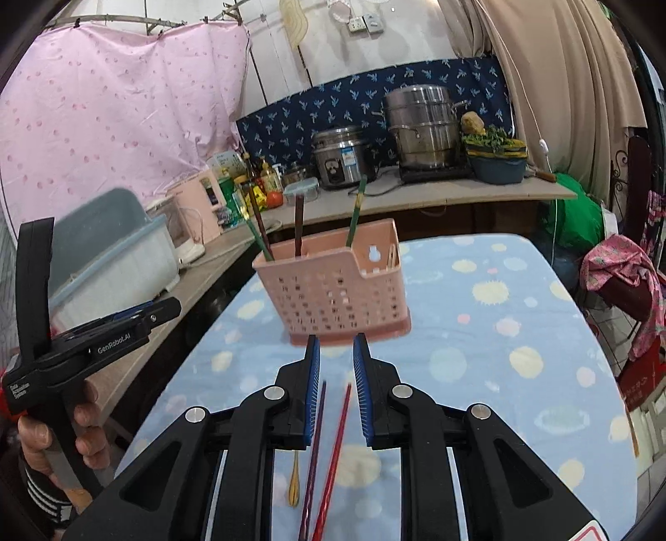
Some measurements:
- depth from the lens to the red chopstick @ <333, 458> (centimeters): 22
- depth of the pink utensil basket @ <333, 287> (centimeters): 32
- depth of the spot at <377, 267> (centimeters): 36
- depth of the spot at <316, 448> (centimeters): 23
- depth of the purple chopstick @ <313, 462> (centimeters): 22
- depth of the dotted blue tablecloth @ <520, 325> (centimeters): 28
